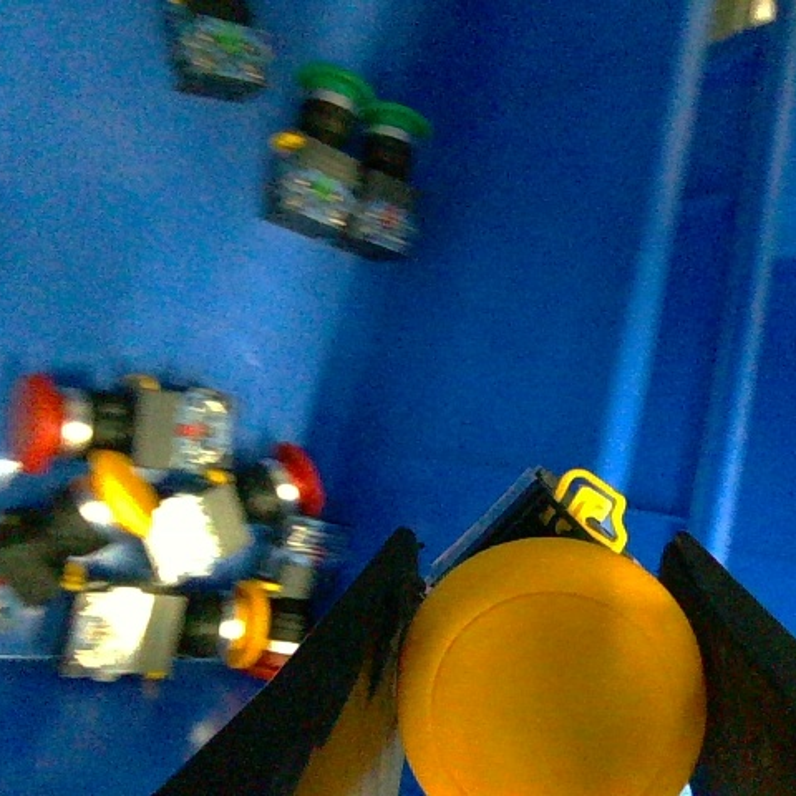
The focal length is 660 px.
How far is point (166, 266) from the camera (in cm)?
28.9
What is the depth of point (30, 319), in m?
0.248
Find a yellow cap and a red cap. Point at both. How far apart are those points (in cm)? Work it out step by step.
Yellow cap: pixel (120, 490), depth ≈ 24.8 cm
Red cap: pixel (38, 417), depth ≈ 23.7 cm
Gap in the image plane ≈ 3.7 cm
Depth gap = 24.8 - 23.7 = 1.1 cm
Total distance = √(gap in the image plane² + depth gap²) = √(3.7² + 1.1²) = 3.9 cm
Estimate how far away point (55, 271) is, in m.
0.257
